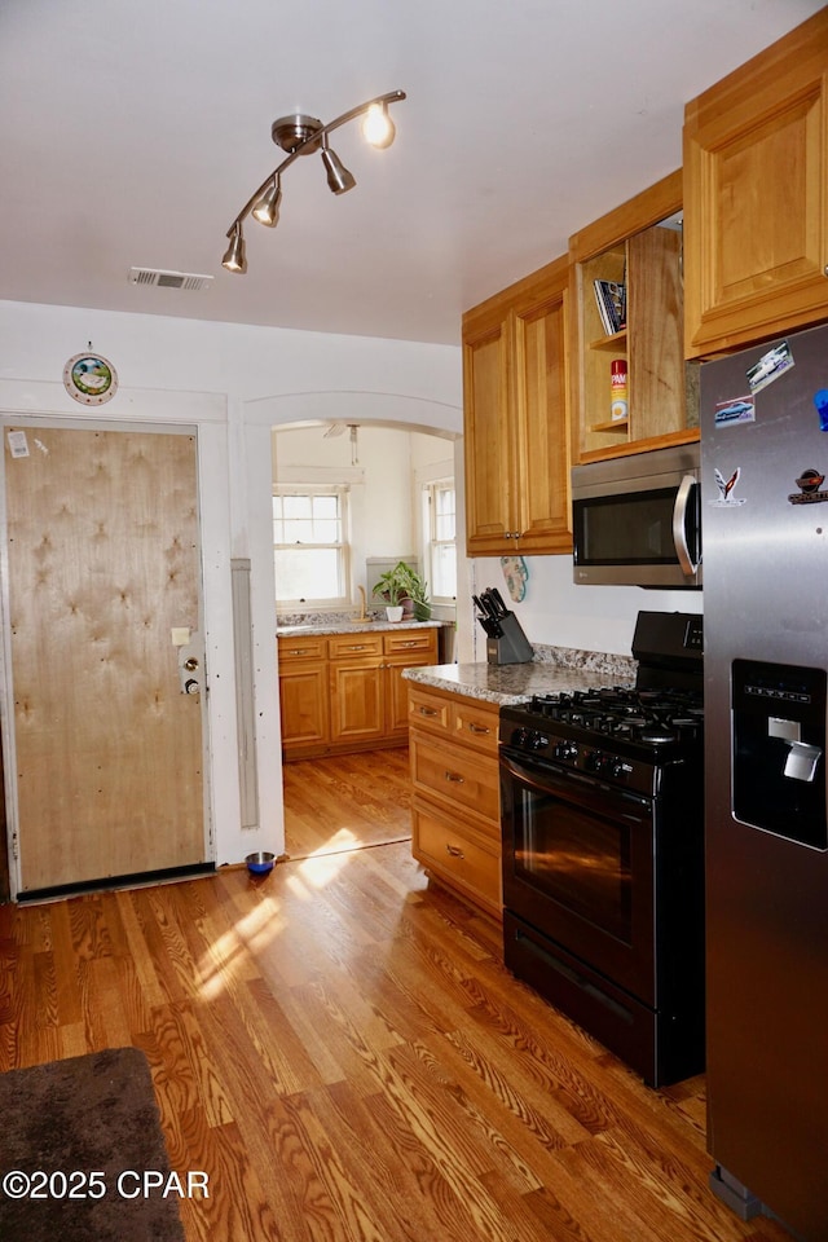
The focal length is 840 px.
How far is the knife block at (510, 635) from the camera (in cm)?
376.4
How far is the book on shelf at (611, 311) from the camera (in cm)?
288.3
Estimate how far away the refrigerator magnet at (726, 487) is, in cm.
176.4
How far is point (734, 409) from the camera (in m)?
1.746
